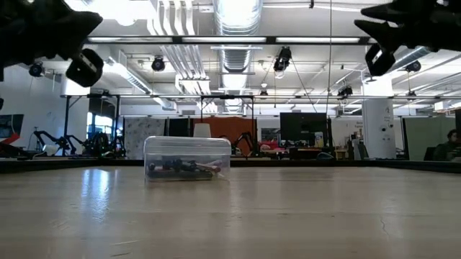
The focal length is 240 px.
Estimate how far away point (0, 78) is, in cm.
38.2
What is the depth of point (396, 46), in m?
0.401
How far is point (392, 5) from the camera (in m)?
0.367
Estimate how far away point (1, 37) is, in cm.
33.1
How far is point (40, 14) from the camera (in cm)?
31.8
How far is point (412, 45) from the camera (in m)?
0.384
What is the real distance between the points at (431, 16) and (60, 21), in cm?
53.9
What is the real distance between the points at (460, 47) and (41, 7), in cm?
64.0
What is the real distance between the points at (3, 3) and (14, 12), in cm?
11.6
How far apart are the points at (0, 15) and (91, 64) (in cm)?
13.7
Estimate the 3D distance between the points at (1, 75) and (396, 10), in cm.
63.2
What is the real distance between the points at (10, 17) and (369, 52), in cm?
62.9
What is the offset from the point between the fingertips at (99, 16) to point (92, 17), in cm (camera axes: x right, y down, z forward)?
-0.6, 0.5, -0.8
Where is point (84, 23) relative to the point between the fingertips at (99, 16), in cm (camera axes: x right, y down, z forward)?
-1.8, 1.2, -0.6
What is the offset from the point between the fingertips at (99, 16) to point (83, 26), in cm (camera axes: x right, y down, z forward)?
-2.3, 1.4, 0.1
